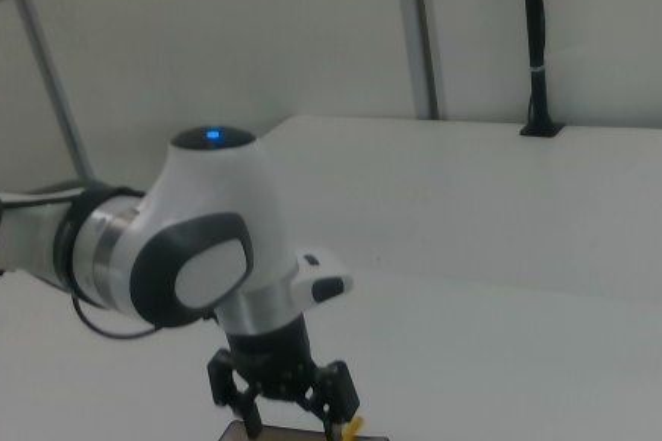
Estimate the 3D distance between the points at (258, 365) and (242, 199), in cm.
17.5
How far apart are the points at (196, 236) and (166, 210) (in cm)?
3.1
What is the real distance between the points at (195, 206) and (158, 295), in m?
0.077
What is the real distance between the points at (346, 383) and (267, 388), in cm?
8.0
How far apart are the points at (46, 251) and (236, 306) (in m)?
0.160
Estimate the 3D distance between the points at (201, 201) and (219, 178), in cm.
2.4
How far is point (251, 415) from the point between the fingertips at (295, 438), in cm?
5.1
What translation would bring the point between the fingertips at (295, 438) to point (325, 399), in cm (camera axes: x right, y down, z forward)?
3.6, -4.4, -4.0
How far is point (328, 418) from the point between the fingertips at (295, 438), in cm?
7.2
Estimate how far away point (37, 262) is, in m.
0.747
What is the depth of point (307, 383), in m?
0.888
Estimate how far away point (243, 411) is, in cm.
94.0
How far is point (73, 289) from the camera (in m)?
0.759
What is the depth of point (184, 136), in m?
0.748
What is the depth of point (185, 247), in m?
0.704
